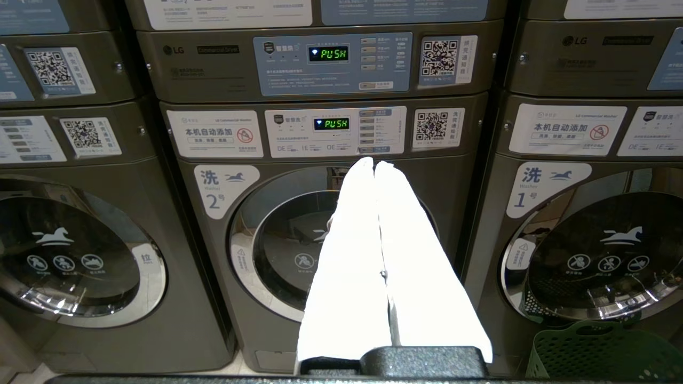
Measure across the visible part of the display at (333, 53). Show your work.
Real span ≈ 6.9 cm
Endpoints: (309, 54), (347, 53)
Span in pixels = √((347 − 309)² + (54 − 53)²) = 38 px
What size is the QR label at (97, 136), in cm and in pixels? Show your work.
Real span ≈ 9.8 cm
Endpoints: (68, 138), (114, 135)
Span in pixels = √((114 − 68)² + (138 − 135)²) = 46 px
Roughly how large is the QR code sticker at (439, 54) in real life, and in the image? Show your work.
Real span ≈ 6.0 cm
Endpoints: (439, 40), (439, 75)
Span in pixels = 75 − 40 = 35 px
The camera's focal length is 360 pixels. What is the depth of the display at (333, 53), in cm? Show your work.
Depth = focal length × real span / span in pixels = 360 × 6.9 / 38 = 65.4 cm
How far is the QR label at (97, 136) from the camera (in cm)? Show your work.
Depth = focal length × real span / span in pixels = 360 × 9.8 / 46 = 76.7 cm
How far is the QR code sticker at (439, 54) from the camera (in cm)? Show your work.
Depth = focal length × real span / span in pixels = 360 × 6.0 / 35 = 61.7 cm
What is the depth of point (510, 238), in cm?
86.9
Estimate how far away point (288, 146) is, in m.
0.741
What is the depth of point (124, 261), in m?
0.955
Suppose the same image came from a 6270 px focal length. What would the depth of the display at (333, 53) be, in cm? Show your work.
Depth = focal length × real span / span in pixels = 6270 × 6.9 / 38 = 1138.5 cm
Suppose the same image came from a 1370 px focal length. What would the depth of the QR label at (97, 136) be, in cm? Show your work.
Depth = focal length × real span / span in pixels = 1370 × 9.8 / 46 = 291.9 cm
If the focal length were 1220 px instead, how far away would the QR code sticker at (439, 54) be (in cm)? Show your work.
Depth = focal length × real span / span in pixels = 1220 × 6.0 / 35 = 209.1 cm
